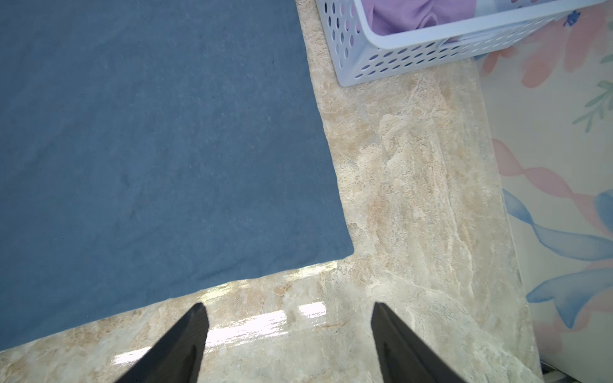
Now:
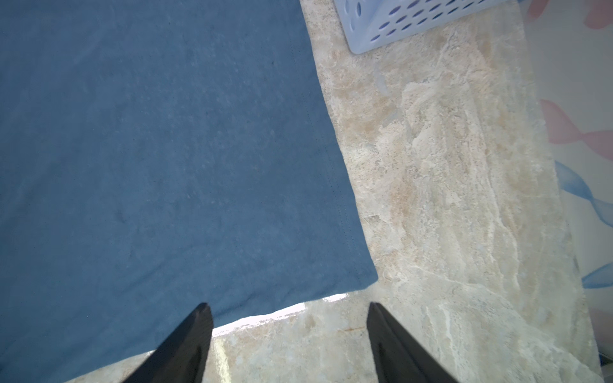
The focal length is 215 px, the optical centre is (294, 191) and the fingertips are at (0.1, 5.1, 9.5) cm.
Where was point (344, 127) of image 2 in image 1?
[331, 145]
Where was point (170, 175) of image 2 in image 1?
[176, 147]
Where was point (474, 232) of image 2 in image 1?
[437, 244]
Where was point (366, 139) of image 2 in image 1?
[349, 157]
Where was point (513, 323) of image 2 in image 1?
[468, 327]
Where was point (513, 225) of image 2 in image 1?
[468, 240]
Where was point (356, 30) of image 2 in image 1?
[344, 68]
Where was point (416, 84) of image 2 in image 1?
[391, 116]
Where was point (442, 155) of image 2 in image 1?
[411, 176]
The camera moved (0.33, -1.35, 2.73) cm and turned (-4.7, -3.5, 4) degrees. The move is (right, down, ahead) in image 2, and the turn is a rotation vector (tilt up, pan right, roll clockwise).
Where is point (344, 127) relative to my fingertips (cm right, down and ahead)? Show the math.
In image 1: (331, 145)
Lens distortion: small
Corrected for the turn = (331, 145) rotated by (4.7, 3.5, -4) degrees = (342, 122)
Disparity in y = 122 - 127 = -5 px, too small to triangulate
Estimated depth ~ 21.0 cm
Right of the camera ~ 4.9 cm
Down from the camera ~ -5.9 cm
From the fingertips = (right, down, depth) - fingertips = (4.9, -5.9, 21.0) - (0.1, 5.1, 9.5) = (4.8, -11.0, 11.5) cm
If I closed now, would that point be between the fingertips? no
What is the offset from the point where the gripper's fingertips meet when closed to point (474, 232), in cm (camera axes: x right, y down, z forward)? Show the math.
In image 1: (437, 244)
Lens distortion: small
Corrected for the turn = (437, 244) rotated by (4.7, 3.5, -4) degrees = (457, 217)
Disparity in x = 457 - 474 = -17 px
Pixels from centre = 457 - 294 = 163 px
Depth = (focal length * move right - pixels from centre * move ahead) / disparity = (215 * 0.33 - 163 * 2.73) / (-17) = (70.95 - 444.99) / (-17) = -374.04 / (-17) = 22.0 cm
Right of the camera ~ 18.6 cm
Down from the camera ~ 3.9 cm
From the fingertips = (right, down, depth) - fingertips = (18.6, 3.9, 22.0) - (0.1, 5.1, 9.5) = (18.5, -1.2, 12.5) cm
If I closed now, would that point be between the fingertips? no
